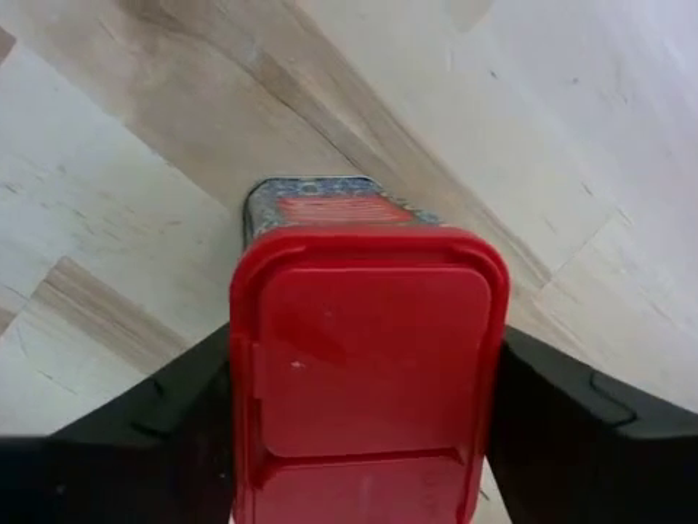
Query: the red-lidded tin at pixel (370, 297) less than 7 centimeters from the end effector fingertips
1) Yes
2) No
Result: 1)
